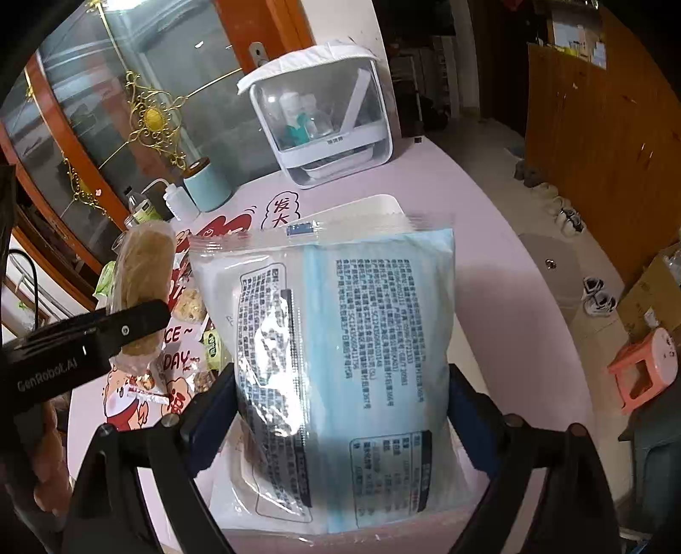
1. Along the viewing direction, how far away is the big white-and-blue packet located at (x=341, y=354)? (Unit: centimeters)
9.0 cm
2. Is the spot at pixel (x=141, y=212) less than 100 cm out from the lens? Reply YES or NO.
YES
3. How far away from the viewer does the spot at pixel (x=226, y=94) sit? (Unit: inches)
19.1 in
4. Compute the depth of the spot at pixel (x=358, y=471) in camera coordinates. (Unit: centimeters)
7.9 cm
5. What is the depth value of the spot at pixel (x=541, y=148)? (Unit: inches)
48.8 in
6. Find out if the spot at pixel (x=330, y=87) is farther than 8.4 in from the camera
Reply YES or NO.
YES
